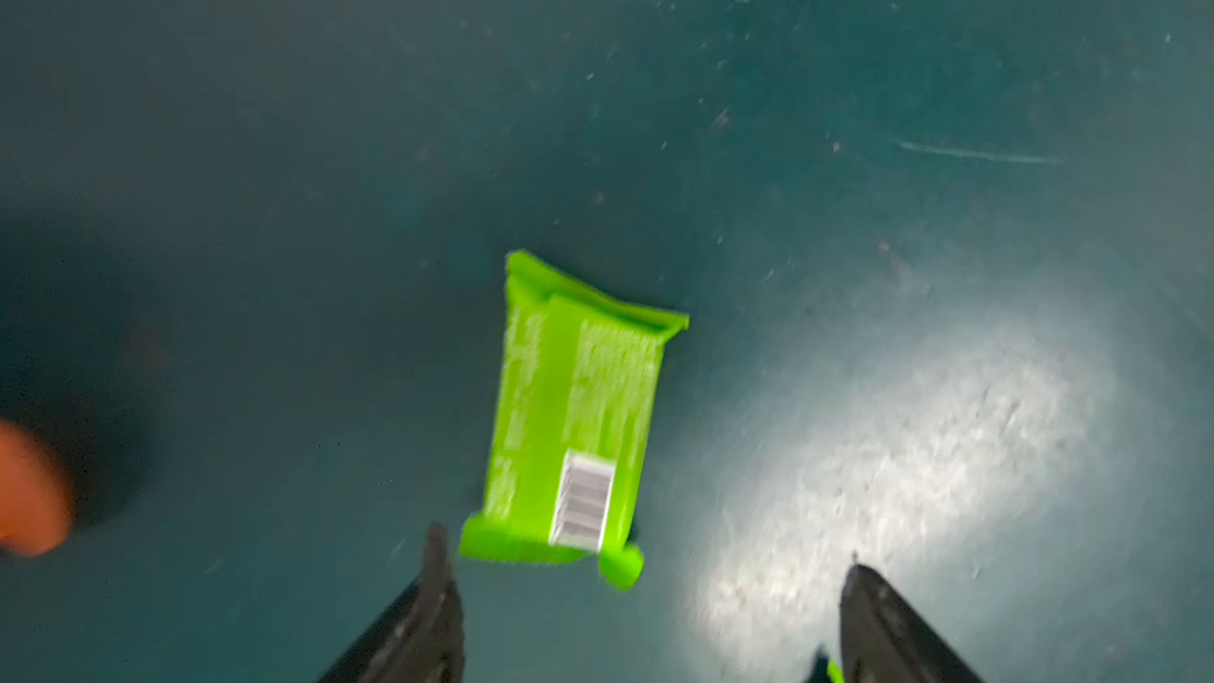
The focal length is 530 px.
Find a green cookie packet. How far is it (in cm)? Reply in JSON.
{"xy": [585, 342], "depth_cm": 14.0}
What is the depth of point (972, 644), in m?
0.155
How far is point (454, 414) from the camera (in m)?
0.158
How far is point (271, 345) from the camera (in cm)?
15.9
